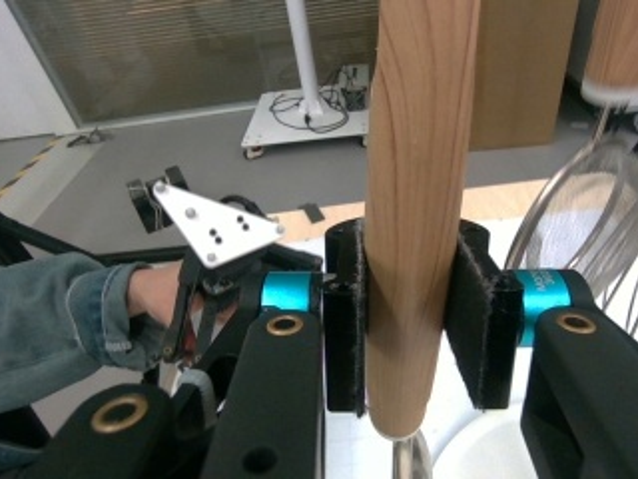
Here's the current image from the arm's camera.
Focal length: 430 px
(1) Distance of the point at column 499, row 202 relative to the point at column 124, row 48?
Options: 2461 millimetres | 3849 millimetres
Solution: 2461 millimetres
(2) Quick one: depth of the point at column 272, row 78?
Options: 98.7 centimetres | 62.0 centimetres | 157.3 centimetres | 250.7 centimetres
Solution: 250.7 centimetres
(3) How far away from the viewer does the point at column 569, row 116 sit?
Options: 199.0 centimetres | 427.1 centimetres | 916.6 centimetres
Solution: 199.0 centimetres
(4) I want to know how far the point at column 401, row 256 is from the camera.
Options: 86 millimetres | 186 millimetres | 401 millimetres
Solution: 86 millimetres
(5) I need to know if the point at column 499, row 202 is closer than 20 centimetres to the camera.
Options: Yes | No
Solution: No
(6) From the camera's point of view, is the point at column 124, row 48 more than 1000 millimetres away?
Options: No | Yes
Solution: Yes
